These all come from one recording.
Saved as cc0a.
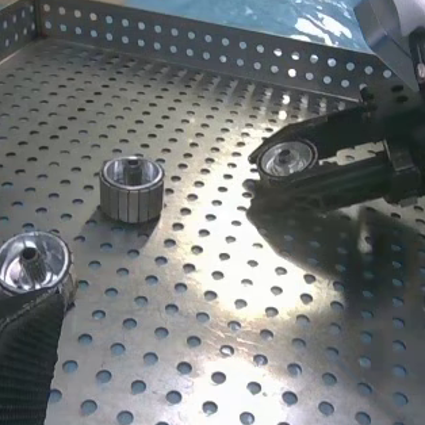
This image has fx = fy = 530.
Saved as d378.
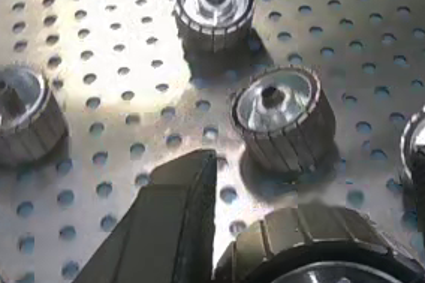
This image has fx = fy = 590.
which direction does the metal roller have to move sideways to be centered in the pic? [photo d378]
left

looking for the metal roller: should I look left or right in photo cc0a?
left

